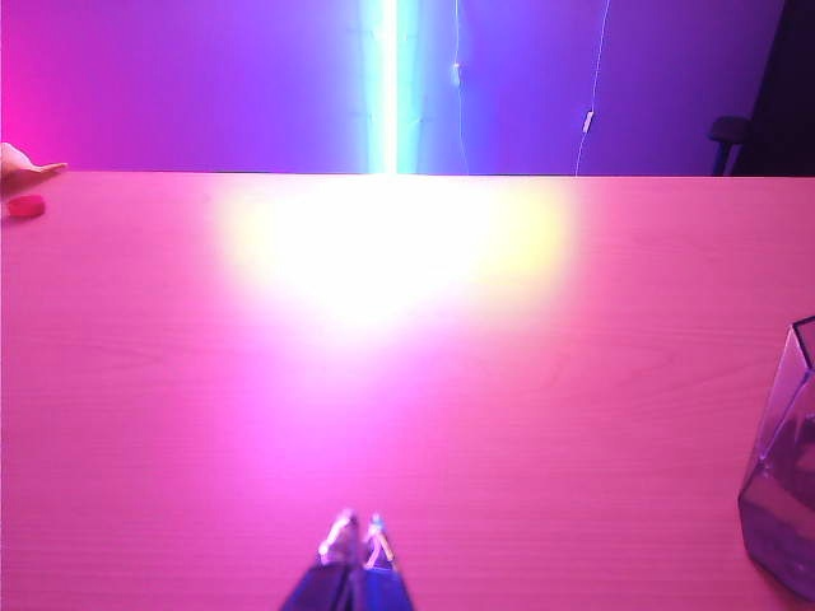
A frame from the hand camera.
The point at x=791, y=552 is 24 millimetres above the work surface.
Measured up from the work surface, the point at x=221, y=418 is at 0 millimetres.
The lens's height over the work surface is 224 millimetres.
